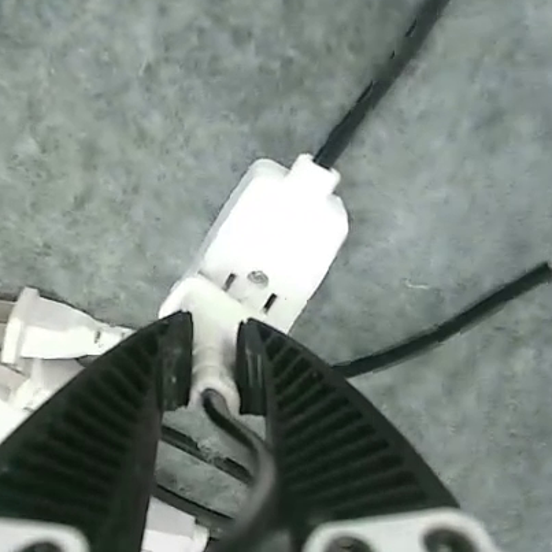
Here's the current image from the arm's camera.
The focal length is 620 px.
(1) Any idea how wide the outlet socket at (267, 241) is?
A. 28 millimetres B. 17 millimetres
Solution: A
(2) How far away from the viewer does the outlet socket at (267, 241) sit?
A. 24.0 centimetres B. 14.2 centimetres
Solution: B
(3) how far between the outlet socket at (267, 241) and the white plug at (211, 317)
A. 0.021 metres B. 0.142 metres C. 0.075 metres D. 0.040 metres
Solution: A
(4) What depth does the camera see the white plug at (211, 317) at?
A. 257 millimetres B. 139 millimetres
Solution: B
